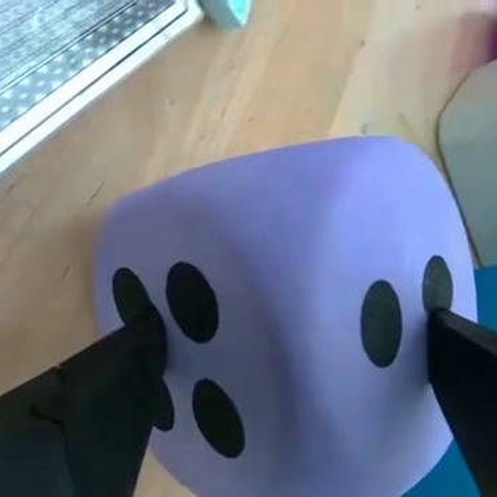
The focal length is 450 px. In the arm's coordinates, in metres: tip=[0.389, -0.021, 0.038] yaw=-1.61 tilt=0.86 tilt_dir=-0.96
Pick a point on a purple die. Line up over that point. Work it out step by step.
Purple die: pixel (287, 304)
Going straight down, the gripper lands at: (293, 325)
Gap right in the picture ~ -0.025 m
Gap up in the picture ~ 0.005 m
Picture right, in the arm's axes = (cos(yaw), sin(yaw)) = (cos(-1.61), sin(-1.61)) = (-0.039, -0.999)
Picture up, in the arm's axes = (-sin(yaw), cos(yaw)) = (0.999, -0.039)
Move = gap right * picture right + gap up * picture up = -0.025 * (-0.039, -0.999) + 0.005 * (0.999, -0.039) = (0.006, 0.025) m
Goal = tip + move = (0.389, -0.021) + (0.006, 0.025) = (0.395, 0.004) m
Distance to move = sqrt(0.006**2 + 0.025**2) = 0.026 m
Already lined up (within 0.02 m)? 0.026 >= 0.02, so no
